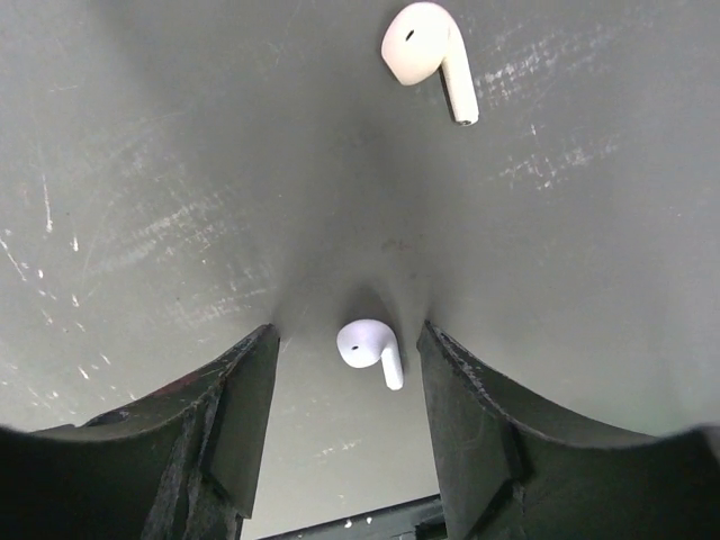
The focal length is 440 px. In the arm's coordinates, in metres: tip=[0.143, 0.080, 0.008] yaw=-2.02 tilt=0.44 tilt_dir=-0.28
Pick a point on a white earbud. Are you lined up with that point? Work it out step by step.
White earbud: at (368, 348)
Spot straight below the gripper: (348, 333)
Offset right in the picture ~ 0.006 m
Offset up in the picture ~ -0.004 m
Picture right, in the arm's axes = (cos(yaw), sin(yaw)) = (cos(-2.02), sin(-2.02)) = (-0.434, -0.901)
Picture up, in the arm's axes = (-sin(yaw), cos(yaw)) = (0.901, -0.434)
Move = offset right * picture right + offset up * picture up = 0.006 * (-0.434, -0.901) + (-0.004) * (0.901, -0.434) = (-0.006, -0.004) m
Goal = tip + move = (0.143, 0.080) + (-0.006, -0.004) = (0.137, 0.076) m
Distance to move = sqrt((-0.006)**2 + (-0.004)**2) = 0.007 m
Lined up (within 0.02 m)? 0.007 < 0.02, so yes
